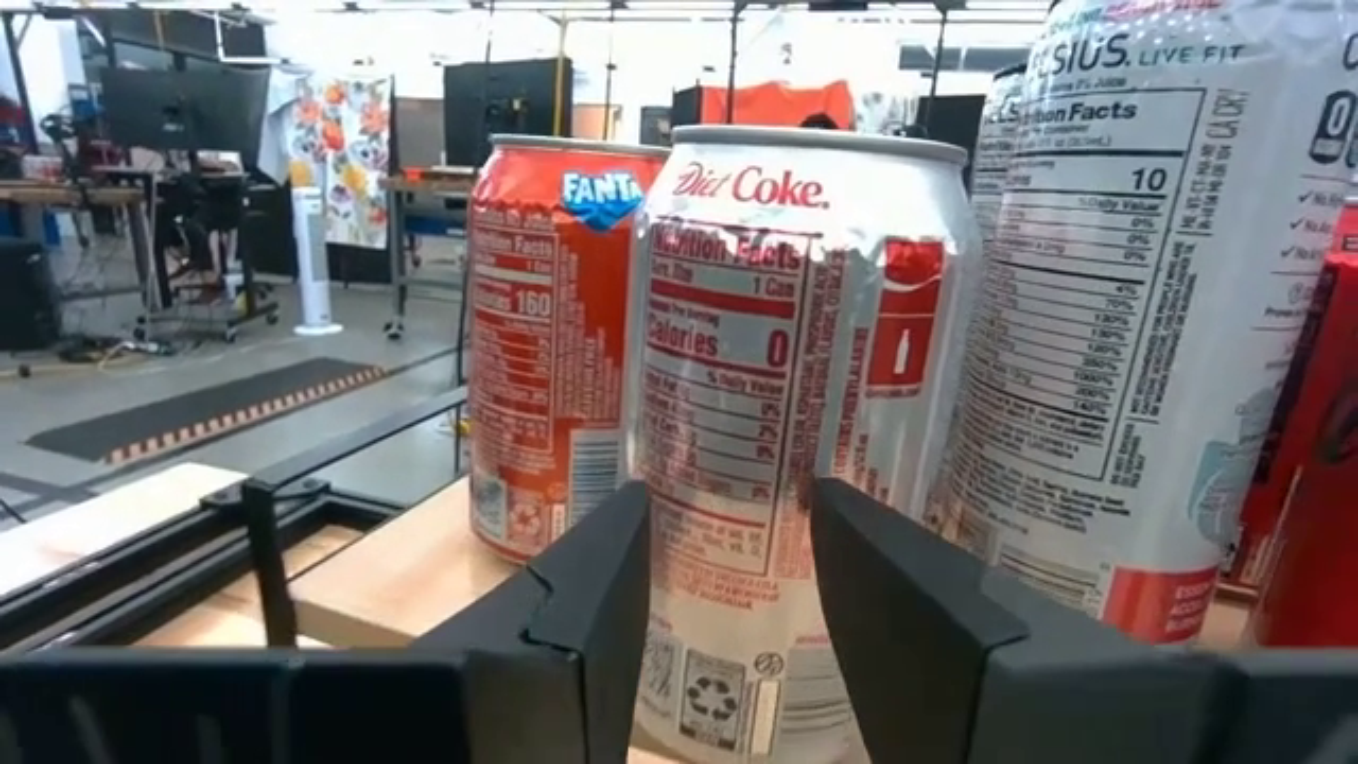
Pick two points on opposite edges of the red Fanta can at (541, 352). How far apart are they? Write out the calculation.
Physical size ≈ 11.6 cm
Endpoints: (510, 558), (573, 143)
Size in the image = √((573 - 510)² + (558 - 143)²) = 420 px
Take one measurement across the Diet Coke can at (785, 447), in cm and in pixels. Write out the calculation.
Physical size ≈ 5.8 cm
Endpoints: (626, 438), (935, 456)
Size in the image = √((935 - 626)² + (456 - 438)²) = 310 px
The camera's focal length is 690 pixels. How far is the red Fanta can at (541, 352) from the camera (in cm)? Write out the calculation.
Distance = focal length · physical size / size in the image = 690 · 11.6 / 420 = 19.1 cm
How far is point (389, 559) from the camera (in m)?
0.206
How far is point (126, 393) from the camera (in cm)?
296.3
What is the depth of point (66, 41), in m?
3.707
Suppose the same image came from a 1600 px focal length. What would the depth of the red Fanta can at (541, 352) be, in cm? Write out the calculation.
Distance = focal length · physical size / size in the image = 1600 · 11.6 / 420 = 44.2 cm
